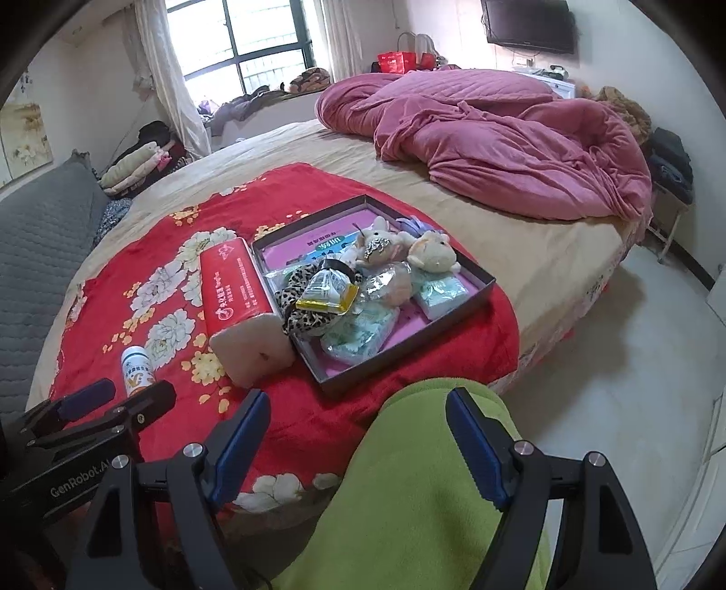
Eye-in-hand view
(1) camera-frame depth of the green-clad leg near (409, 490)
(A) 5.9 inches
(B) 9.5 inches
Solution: A
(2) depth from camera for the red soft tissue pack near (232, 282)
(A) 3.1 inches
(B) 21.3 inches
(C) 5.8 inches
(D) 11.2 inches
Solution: D
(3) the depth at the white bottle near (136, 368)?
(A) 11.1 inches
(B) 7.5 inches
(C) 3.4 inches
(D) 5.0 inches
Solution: A
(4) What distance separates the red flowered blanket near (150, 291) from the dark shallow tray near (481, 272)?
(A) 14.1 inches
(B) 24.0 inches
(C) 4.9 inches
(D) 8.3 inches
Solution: B
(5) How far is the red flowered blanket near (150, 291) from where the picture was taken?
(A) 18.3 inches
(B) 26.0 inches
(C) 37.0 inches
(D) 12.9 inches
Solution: A
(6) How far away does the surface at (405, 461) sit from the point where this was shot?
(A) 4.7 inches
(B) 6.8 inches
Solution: B
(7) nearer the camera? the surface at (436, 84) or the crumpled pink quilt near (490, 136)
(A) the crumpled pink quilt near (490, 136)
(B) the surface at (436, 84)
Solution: A
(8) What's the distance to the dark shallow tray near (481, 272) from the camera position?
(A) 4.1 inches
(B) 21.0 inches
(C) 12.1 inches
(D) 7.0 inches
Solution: C
